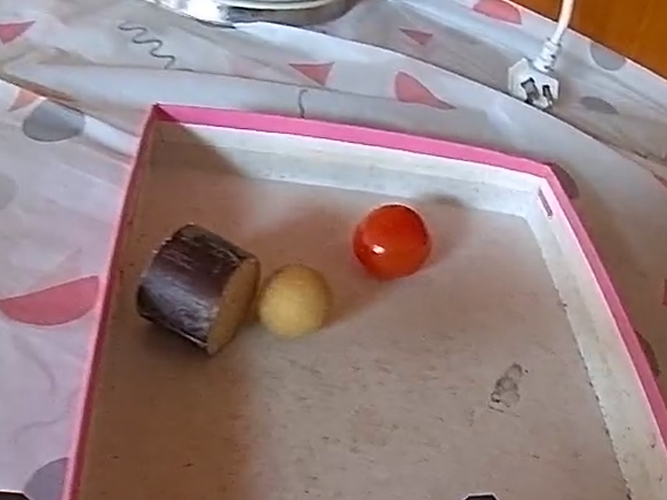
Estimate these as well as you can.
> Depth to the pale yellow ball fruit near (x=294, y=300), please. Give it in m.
0.223 m
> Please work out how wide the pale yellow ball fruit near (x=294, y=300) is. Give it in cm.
2.4 cm
